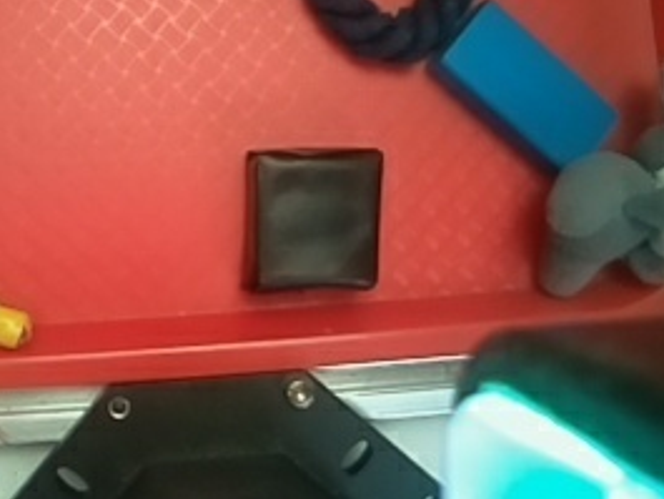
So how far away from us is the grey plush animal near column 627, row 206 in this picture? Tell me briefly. 27.1 centimetres from the camera.
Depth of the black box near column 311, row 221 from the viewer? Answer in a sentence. I'd say 26.9 centimetres.
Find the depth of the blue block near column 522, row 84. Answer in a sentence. It's 28.8 centimetres away.
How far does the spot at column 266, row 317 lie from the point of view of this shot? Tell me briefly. 28.2 centimetres or so.
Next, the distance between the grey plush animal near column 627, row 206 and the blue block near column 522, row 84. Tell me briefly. Around 5.2 centimetres, point to point.
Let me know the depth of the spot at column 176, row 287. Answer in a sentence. The depth is 27.9 centimetres.
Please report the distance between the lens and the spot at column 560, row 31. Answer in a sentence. I'd estimate 30.7 centimetres.
